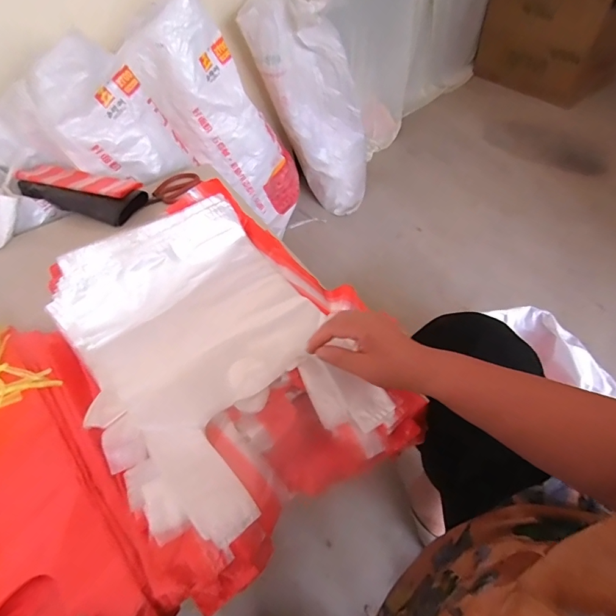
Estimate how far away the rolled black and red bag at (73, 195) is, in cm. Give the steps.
Opposite edges: (15, 177), (148, 200)
Physical span: about 31.6 cm
Span in pixels = sqrt((148 - 15)^2 + (200 - 177)^2) = 135 px
Focal length: about 400 px
Distance = focal length * physical span / span in pixels = 400 * 31.6 / 135 = 93.6 cm
